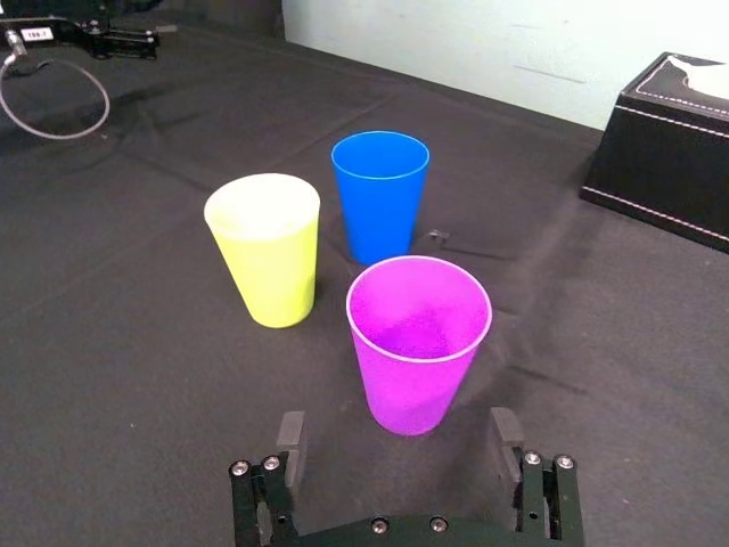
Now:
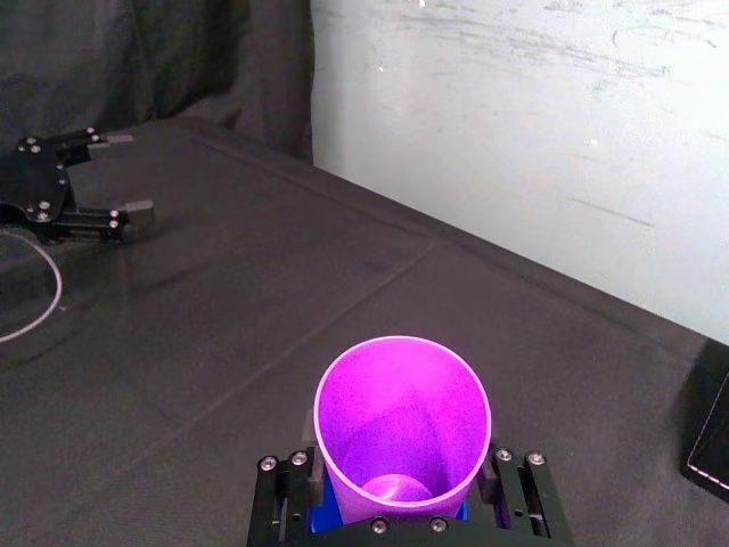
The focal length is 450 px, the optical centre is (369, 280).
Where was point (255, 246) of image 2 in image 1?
[253, 95]
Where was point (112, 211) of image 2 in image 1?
[147, 31]
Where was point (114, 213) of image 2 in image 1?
[149, 33]
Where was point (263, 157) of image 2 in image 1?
[245, 38]
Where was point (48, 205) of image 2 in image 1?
[97, 23]
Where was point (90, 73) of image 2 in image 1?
out of view
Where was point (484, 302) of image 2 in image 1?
[443, 120]
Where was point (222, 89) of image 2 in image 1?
out of view
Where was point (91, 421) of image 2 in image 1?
[152, 194]
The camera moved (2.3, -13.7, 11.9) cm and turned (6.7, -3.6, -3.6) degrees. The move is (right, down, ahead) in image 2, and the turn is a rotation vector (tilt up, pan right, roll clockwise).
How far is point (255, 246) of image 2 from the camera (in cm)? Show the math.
Same point in image 1: (253, 95)
Lens distortion: small
With the camera's turn undone = (253, 95) rotated by (-6.7, 3.6, 3.6) degrees = (296, 150)
Disparity in y = 150 - 246 = -96 px
Pixels from centre = 150 - 280 = -130 px
Depth = (focal length * move down - pixels from centre * move ahead) / disparity = (450 * (-13.7) - (-130) * 11.9) / (-96) = (-6165 - (-1547)) / (-96) = -4618 / (-96) = 48.1 cm
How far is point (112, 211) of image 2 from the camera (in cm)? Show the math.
Same point in image 1: (147, 31)
Lens distortion: small
With the camera's turn undone = (147, 31) rotated by (-6.7, 3.6, 3.6) degrees = (205, 90)
Disparity in y = 90 - 211 = -121 px
Pixels from centre = 90 - 280 = -190 px
Depth = (focal length * move down - pixels from centre * move ahead) / disparity = (450 * (-13.7) - (-190) * 11.9) / (-121) = (-6165 - (-2261)) / (-121) = -3904 / (-121) = 32.3 cm
